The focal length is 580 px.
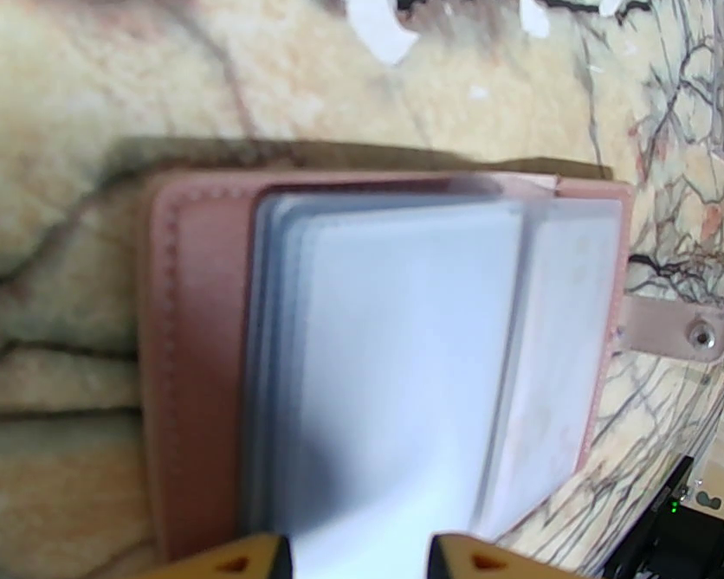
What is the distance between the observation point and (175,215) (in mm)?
69

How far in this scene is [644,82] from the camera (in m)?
0.186

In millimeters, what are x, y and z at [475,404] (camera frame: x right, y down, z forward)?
(24, 25, 122)

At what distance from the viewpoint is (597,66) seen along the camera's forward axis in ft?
0.507

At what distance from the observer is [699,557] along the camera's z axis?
344 mm

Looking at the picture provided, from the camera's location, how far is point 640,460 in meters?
0.303

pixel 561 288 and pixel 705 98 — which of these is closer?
pixel 561 288

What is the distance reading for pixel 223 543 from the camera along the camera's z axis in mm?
88

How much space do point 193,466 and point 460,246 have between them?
0.060 m

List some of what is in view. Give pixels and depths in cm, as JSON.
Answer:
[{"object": "holder", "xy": [195, 328], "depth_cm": 7.5}]

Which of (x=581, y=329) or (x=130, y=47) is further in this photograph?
(x=581, y=329)

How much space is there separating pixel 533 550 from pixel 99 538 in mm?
183

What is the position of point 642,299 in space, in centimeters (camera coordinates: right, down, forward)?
(10.1, 0.4, 19.0)

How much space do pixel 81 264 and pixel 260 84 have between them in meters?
0.036

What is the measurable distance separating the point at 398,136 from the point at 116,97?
53mm

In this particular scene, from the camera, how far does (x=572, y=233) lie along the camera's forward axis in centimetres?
13.8

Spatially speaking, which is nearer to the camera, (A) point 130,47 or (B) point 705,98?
(A) point 130,47

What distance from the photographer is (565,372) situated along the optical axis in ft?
0.503
